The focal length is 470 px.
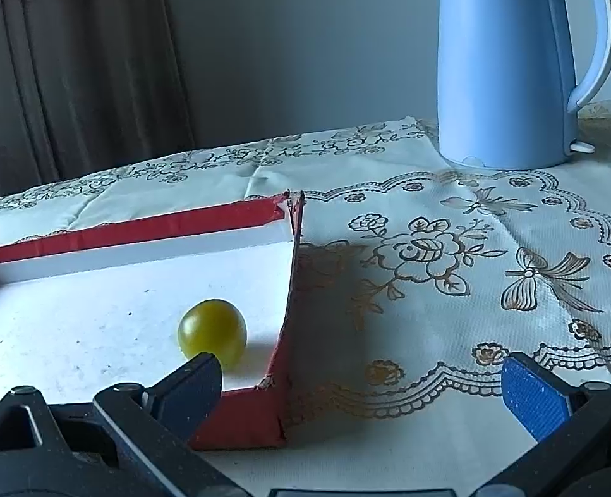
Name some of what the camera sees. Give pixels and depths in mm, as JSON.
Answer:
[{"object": "light blue kettle", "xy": [519, 52], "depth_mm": 381}, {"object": "embroidered tablecloth", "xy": [588, 280], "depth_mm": 245}, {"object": "round fruit", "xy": [212, 332], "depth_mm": 217}]

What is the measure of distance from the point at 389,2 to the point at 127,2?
72.5 cm

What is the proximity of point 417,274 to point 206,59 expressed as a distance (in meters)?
1.18

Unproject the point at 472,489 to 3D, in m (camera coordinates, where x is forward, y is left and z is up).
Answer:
(0.148, -0.058, -0.088)

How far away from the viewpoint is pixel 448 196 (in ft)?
1.26

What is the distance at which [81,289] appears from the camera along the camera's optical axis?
333 mm

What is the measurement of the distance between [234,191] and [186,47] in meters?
0.99

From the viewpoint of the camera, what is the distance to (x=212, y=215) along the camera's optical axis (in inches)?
13.46

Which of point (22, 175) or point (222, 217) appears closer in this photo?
point (222, 217)

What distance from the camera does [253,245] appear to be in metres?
0.34

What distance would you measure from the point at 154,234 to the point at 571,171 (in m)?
0.38

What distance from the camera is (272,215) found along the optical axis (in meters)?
0.34

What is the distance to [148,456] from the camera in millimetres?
70

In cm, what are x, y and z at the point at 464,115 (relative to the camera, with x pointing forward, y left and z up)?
(43.8, -15.5, 13.3)

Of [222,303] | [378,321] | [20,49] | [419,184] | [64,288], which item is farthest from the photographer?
[20,49]

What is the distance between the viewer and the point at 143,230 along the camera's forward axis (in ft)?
1.14

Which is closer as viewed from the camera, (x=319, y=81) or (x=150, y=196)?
(x=150, y=196)

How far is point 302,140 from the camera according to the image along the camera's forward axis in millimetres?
631
